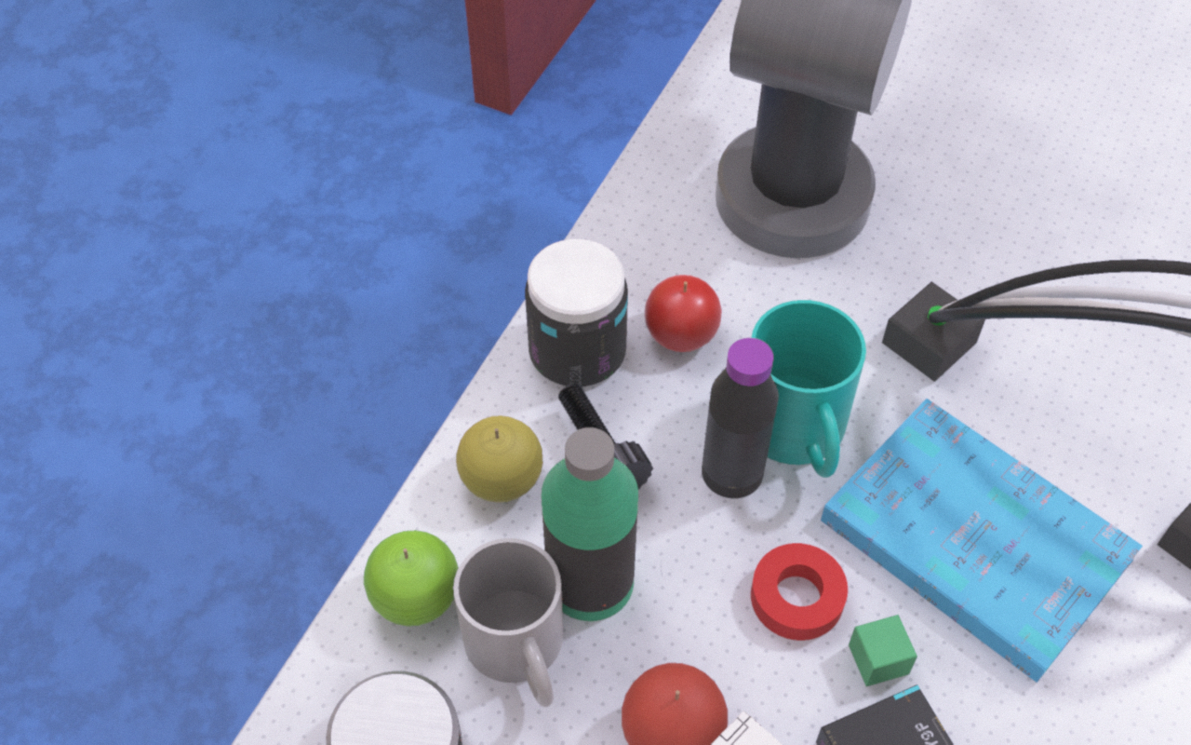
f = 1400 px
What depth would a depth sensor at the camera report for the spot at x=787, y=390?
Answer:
38.2 in
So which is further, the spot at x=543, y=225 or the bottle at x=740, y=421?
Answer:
the spot at x=543, y=225
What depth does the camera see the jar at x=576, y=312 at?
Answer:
39.7 in
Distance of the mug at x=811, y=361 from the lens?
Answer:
42.0 in
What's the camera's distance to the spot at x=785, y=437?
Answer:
40.0 in
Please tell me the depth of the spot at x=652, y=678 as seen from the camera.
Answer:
34.9 in
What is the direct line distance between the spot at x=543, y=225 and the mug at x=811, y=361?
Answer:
41.1 in
